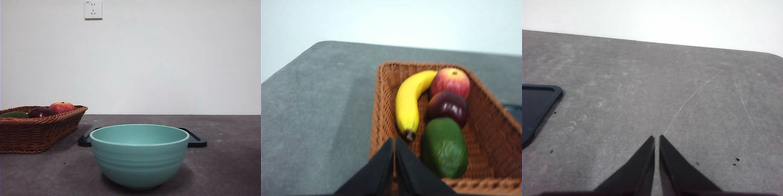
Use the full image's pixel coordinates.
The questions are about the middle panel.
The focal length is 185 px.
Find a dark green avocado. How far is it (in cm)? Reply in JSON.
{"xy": [444, 147], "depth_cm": 21.0}
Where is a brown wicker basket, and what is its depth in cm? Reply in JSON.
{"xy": [493, 126], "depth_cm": 27.0}
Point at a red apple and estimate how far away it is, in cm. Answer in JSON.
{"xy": [450, 81], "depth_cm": 31.8}
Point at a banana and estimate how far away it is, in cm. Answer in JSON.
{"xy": [408, 100], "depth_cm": 29.6}
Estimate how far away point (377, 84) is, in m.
0.31
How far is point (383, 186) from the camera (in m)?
0.08
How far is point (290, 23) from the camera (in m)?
0.65
